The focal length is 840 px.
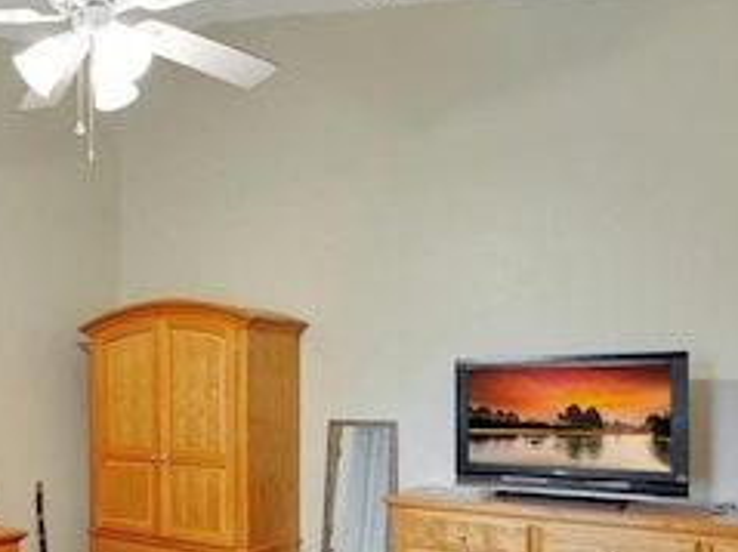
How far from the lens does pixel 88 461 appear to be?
4333 millimetres

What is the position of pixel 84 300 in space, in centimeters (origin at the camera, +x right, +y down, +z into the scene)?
(-154, 12, 441)

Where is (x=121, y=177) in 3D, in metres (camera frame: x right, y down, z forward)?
(-1.41, -0.57, 4.74)

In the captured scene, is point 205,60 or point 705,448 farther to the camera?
point 705,448

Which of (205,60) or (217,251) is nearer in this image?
(205,60)

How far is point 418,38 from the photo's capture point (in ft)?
13.7

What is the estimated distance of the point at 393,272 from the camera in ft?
13.5

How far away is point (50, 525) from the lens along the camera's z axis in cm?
404

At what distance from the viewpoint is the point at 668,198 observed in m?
3.75

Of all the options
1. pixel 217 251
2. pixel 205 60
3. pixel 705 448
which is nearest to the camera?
pixel 205 60

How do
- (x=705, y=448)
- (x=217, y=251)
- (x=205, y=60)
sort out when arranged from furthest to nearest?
(x=217, y=251) > (x=705, y=448) > (x=205, y=60)

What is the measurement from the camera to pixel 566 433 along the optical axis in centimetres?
353

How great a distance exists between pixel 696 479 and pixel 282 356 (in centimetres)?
172

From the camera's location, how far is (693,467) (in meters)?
3.58

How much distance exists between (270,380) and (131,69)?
6.95ft

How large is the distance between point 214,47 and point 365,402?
2.25 meters

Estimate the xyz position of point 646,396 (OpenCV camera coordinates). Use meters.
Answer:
(0.94, 0.46, 3.43)

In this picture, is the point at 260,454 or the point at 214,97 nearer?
the point at 260,454

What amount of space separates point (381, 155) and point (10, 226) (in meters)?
1.81

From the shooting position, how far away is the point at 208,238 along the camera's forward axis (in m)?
4.48

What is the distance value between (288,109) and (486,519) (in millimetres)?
2206

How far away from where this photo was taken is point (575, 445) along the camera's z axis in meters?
3.50

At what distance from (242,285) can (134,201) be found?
870 mm
